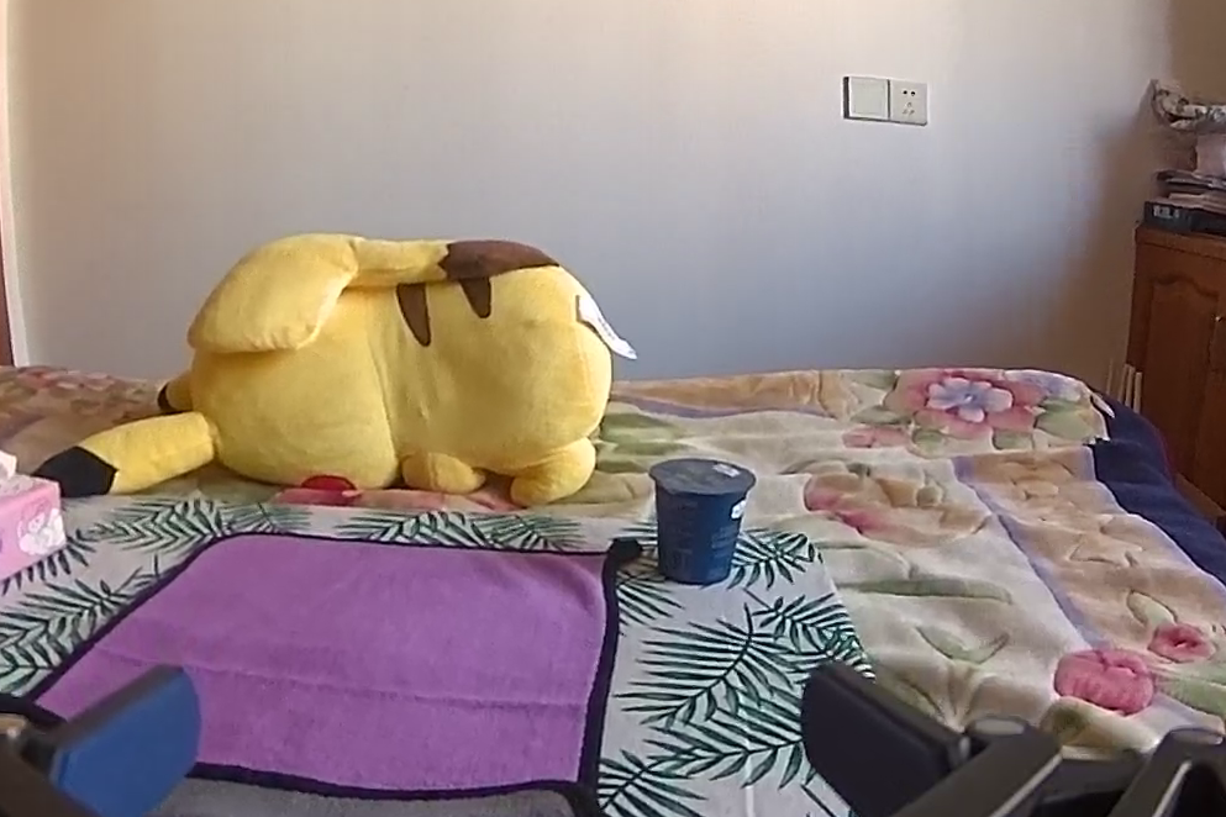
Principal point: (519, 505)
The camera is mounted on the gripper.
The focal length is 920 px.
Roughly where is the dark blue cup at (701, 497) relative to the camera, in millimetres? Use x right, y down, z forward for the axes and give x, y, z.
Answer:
(119, 23, 546)
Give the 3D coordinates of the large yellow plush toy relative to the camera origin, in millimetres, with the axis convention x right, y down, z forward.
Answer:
(-59, -80, 767)
